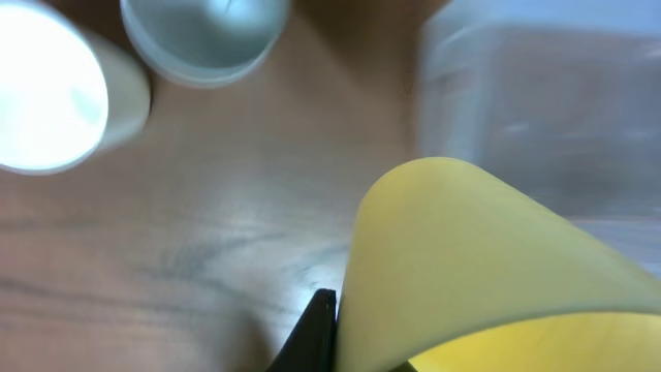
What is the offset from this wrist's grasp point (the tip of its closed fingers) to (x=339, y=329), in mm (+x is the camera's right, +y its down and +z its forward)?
(2, -3, -23)

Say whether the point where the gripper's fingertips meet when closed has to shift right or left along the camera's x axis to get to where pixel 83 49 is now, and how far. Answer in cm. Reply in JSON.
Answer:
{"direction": "left", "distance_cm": 12.3}

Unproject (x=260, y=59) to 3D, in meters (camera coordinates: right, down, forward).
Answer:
(-0.054, -0.094, 0.248)

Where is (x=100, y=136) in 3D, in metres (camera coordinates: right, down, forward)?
(-0.125, -0.027, 0.178)

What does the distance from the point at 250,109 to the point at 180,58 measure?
60 millimetres

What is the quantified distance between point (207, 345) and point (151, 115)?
0.652 feet

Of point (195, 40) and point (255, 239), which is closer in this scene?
point (195, 40)

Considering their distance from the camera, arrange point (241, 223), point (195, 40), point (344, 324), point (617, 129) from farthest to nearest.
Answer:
point (617, 129)
point (241, 223)
point (195, 40)
point (344, 324)

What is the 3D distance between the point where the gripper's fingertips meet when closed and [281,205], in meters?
0.184

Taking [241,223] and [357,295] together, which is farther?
[241,223]

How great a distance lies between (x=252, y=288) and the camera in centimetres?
28.6

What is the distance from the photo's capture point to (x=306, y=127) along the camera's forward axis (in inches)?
10.35

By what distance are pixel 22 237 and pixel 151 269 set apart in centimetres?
9.6

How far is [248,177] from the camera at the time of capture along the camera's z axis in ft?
0.872

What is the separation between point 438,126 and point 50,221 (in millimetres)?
313

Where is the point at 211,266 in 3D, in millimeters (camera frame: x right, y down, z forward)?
(-101, 66, 277)

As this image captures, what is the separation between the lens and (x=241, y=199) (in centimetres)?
26.9

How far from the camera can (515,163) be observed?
29.0 centimetres

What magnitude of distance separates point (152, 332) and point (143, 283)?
45 millimetres

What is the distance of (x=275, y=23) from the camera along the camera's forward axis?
24.4 cm

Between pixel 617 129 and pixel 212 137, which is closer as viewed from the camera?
pixel 212 137

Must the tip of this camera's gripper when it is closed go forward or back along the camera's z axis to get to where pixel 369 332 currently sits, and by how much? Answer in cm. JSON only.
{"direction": "back", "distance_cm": 3.1}

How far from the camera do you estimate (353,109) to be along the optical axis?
264 millimetres

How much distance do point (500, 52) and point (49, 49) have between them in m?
0.297

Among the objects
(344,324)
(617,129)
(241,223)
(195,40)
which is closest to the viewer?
(344,324)

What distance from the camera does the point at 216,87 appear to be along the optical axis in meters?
0.249

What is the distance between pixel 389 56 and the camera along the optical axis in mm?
259
